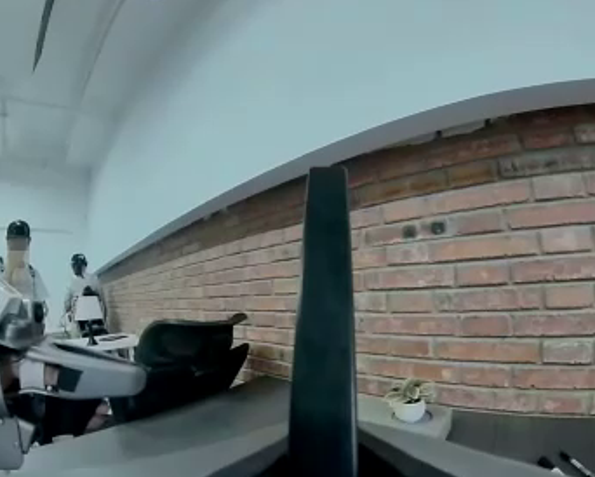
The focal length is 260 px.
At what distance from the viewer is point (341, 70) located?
25.61 inches

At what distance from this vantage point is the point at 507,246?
0.465 m

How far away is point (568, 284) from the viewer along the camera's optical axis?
1.208 ft

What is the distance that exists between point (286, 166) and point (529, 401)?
85.1 centimetres

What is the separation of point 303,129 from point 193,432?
0.800 meters

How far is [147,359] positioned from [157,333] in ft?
0.248

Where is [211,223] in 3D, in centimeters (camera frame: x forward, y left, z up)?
(122.7, 39.7, 7.4)

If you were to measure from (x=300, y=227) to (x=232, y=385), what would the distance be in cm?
67.0

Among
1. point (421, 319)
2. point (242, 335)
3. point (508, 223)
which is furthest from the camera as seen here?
point (242, 335)

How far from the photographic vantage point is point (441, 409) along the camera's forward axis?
405 millimetres

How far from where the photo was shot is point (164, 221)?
51.49 inches

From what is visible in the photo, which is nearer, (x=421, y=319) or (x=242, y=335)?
(x=421, y=319)

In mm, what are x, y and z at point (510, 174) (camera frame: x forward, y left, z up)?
(478, -457, 161)

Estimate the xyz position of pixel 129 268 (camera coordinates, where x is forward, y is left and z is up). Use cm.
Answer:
(213.6, 145.9, -21.5)

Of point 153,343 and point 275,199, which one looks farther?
point 275,199

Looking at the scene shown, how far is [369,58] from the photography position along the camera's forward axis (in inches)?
23.47

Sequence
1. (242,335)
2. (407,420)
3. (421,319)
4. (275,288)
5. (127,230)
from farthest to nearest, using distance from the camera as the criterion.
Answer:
(127,230), (242,335), (275,288), (421,319), (407,420)

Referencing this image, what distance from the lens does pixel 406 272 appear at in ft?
2.002

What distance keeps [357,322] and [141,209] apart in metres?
1.525

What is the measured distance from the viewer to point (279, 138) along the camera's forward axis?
30.60 inches

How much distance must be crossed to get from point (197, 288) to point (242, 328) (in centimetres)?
40.6

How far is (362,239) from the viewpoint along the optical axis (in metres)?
0.705

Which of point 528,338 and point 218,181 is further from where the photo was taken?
point 218,181
